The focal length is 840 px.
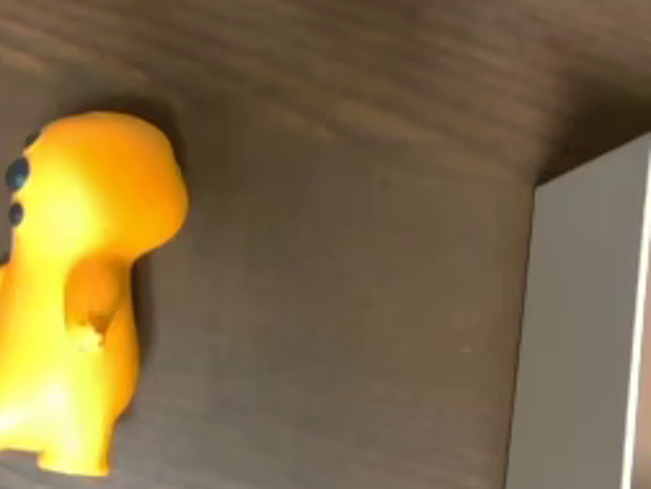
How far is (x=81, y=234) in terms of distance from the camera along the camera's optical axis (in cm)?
30.2

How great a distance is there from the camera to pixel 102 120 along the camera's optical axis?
1.039 feet

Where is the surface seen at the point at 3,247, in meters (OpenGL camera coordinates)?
(-0.140, -0.001, -0.354)

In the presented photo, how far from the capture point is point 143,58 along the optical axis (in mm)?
377

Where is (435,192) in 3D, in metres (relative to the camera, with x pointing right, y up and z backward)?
(0.050, 0.024, -0.393)

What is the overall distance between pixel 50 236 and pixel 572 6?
10.89 inches

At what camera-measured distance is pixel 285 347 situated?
0.371m

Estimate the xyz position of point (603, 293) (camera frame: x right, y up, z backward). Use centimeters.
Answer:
(10.0, -1.7, -31.8)

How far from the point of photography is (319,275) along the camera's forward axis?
0.378 meters

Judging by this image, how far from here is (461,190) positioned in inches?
15.59

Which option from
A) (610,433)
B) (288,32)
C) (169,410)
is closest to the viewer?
(610,433)

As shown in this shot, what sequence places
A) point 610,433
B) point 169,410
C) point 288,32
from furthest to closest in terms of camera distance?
point 288,32, point 169,410, point 610,433

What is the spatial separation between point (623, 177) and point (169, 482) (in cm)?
21.8

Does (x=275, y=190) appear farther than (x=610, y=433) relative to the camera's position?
Yes

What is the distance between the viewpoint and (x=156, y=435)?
35.5 centimetres

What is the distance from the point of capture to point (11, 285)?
0.304m

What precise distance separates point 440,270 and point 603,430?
11.2 cm

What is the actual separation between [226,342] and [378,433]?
0.253 ft

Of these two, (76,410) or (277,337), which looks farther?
(277,337)

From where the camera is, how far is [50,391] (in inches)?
11.52

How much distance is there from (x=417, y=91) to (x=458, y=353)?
0.400ft

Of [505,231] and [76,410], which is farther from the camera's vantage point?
[505,231]

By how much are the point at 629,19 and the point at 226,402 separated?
0.271 metres
